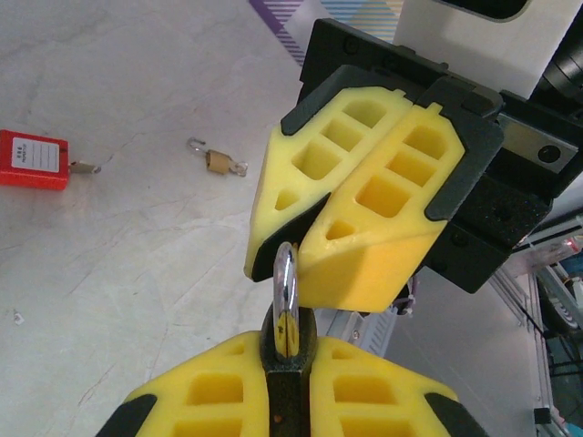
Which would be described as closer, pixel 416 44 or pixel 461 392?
pixel 416 44

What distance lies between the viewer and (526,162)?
0.116 m

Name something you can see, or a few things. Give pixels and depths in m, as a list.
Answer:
- small brass padlock (219, 163): 0.413 m
- table (137, 273): 0.307 m
- red padlock (34, 158): 0.274 m

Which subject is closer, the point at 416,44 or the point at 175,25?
the point at 416,44

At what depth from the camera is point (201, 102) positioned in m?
0.454

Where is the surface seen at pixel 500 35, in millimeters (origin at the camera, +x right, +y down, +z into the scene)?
(63, -54, 104)

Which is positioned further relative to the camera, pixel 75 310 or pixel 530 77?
pixel 75 310

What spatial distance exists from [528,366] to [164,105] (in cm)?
84.2

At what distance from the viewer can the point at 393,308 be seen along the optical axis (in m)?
0.523

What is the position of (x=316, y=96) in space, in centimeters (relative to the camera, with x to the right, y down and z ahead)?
(0.9, -3.6, 10.3)

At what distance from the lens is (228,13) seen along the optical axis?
593 mm

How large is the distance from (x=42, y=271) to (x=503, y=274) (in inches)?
36.85

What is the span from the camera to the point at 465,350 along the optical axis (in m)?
0.599

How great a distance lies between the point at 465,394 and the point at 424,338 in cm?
11.1

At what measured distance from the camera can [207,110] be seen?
17.89 inches

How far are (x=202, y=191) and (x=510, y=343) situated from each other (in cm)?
70.5

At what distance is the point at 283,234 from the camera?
80 millimetres

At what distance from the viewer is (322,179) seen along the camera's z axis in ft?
0.285
